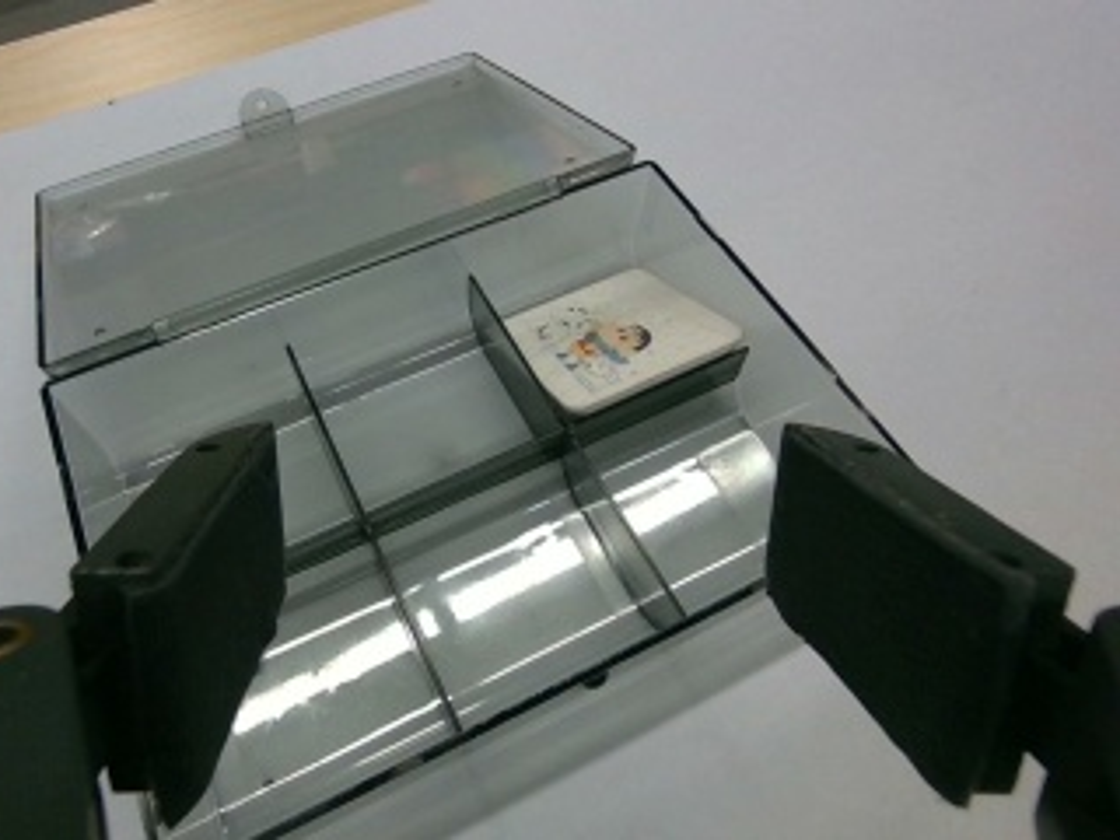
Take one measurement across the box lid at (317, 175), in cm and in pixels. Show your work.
Real size ≈ 18.6 cm
Edges: (40, 280), (542, 92)
Size in pixels = √((542 - 40)² + (280 - 92)²) = 536 px
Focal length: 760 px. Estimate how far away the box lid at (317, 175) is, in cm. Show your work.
Distance = focal length × real size / size in pixels = 760 × 18.6 / 536 = 26.4 cm
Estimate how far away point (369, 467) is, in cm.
22.6
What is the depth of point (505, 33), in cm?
33.6
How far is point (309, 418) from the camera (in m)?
0.234
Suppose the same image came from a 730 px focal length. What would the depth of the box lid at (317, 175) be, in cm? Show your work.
Distance = focal length × real size / size in pixels = 730 × 18.6 / 536 = 25.3 cm
